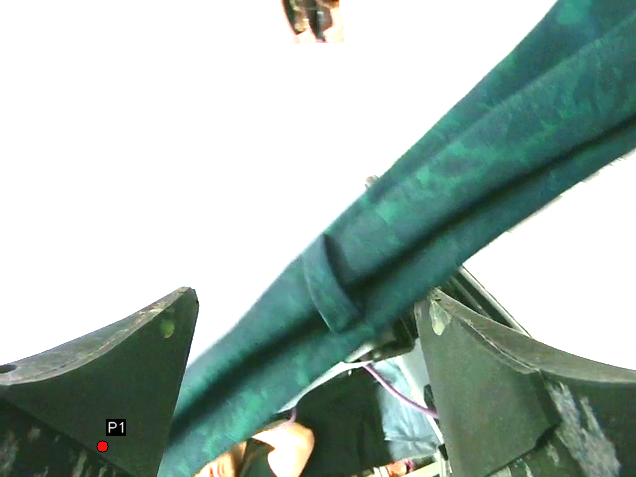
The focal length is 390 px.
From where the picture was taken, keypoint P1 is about 8.2 cm away.
